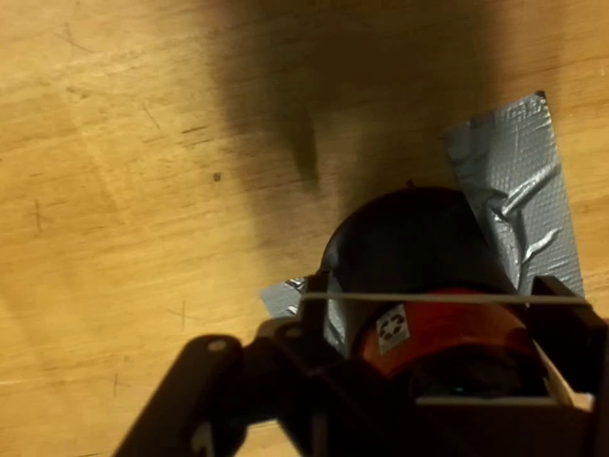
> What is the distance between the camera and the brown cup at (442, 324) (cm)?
It's roughly 14.8 cm from the lens.
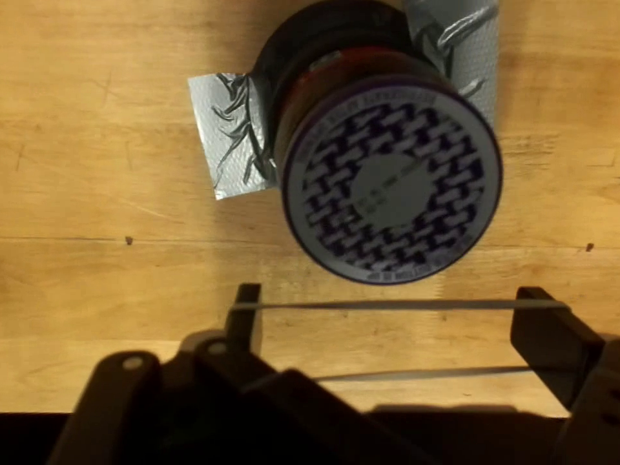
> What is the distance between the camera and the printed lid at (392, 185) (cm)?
It's roughly 13.9 cm from the lens.
